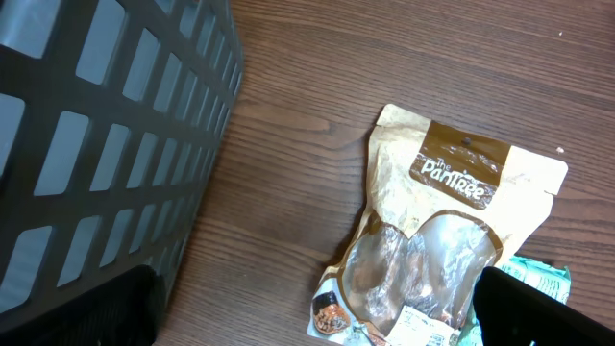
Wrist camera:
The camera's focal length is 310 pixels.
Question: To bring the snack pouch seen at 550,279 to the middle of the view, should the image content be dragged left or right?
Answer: left

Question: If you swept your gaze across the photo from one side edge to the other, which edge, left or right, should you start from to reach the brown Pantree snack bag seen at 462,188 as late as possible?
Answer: left

